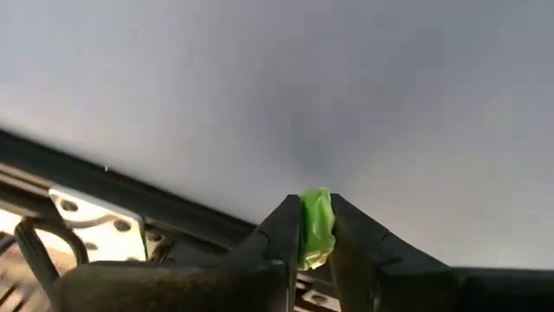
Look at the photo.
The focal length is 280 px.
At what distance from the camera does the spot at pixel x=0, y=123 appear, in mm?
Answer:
The camera is 154 millimetres from the spot at pixel x=0, y=123.
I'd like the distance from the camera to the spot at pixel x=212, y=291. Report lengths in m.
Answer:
Approximately 0.035 metres.
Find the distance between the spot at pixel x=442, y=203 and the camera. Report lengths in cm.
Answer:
The spot at pixel x=442, y=203 sits about 12.4 centimetres away.
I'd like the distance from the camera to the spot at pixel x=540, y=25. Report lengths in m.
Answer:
I'd estimate 0.072 metres.
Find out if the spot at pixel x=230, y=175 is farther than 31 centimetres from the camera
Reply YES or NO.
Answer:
NO
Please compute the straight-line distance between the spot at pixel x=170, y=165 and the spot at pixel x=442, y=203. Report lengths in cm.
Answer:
13.3 centimetres
